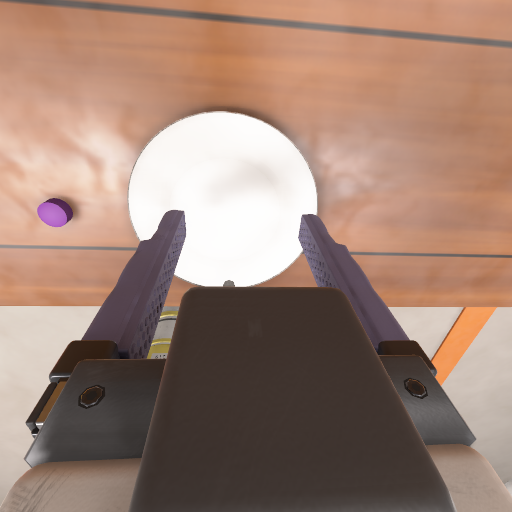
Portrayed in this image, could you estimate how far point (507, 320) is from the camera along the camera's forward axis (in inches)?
57.67

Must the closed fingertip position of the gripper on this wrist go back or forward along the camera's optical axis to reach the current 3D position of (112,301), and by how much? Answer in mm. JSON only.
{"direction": "back", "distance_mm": 77}

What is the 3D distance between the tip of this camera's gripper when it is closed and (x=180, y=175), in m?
0.053

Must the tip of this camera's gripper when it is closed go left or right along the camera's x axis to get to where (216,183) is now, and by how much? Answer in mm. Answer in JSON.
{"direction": "left", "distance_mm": 19}

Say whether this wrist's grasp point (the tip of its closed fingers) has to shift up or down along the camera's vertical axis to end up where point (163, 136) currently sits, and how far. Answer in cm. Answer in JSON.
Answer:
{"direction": "up", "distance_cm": 5.1}

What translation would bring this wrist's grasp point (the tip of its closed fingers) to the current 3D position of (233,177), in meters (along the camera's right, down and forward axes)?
(-0.007, -0.032, 0.012)

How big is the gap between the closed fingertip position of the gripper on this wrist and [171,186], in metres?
0.056

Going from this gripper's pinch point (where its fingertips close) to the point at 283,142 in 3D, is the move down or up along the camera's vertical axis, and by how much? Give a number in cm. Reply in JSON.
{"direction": "up", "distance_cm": 5.0}

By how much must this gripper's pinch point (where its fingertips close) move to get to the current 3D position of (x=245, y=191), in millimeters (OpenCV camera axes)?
(0, -24, 17)

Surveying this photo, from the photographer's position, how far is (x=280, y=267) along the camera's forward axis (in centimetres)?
21.6

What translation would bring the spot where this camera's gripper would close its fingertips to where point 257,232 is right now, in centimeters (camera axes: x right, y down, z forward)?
(0.9, 0.2, 3.4)

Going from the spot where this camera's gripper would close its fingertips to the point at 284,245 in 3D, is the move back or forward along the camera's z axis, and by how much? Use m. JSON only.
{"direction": "forward", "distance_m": 0.038}

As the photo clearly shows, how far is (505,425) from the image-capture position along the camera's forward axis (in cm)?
213.0

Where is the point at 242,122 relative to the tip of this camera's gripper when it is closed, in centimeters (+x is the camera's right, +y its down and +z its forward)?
(0.0, -5.9, -0.8)

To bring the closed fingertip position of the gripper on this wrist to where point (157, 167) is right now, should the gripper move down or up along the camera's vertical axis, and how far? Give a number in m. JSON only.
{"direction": "up", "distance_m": 0.036}

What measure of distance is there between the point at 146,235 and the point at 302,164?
0.118 m

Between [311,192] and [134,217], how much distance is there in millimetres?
122

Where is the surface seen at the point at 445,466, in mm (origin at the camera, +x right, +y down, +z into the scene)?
(32, 36, 46)

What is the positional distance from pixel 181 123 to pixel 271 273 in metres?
0.123

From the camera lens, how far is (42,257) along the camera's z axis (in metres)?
0.207
